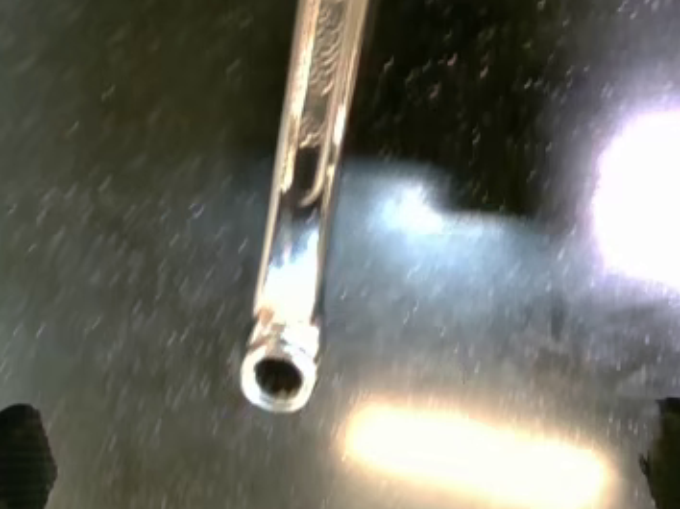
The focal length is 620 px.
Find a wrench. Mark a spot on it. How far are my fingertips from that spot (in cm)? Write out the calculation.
Where the fingertips would meet: pixel (333, 443), depth ≈ 9.6 cm
Wrench: pixel (315, 135), depth ≈ 12.3 cm
Forward = object depth − fingertip depth = 12.3 − 9.6 = 2.7 cm
Right of the fingertips ≈ -0.3 cm
Down from the fingertips ≈ -5.1 cm
Distance = √(forward² + right² + down²) = √(2.7² + (-0.3)² + (-5.1)²) = 5.8 cm
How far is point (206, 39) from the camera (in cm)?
12.8
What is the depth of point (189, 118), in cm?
13.5
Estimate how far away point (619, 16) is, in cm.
11.5
